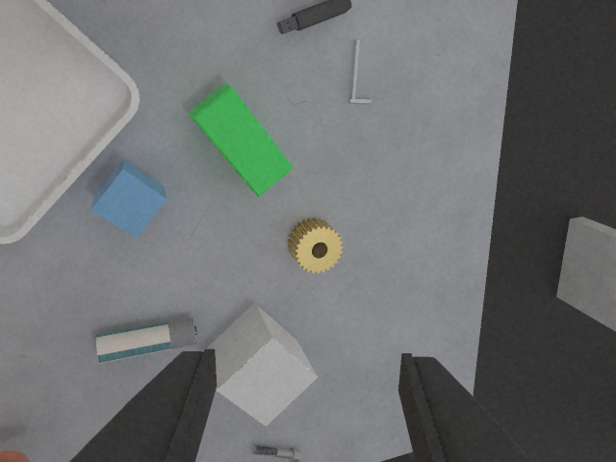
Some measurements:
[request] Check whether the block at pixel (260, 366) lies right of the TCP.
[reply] No
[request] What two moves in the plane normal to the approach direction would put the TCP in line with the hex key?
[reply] Right by 30 millimetres, up by 49 millimetres
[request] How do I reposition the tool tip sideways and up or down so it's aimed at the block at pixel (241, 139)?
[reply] Left by 47 millimetres, up by 15 millimetres
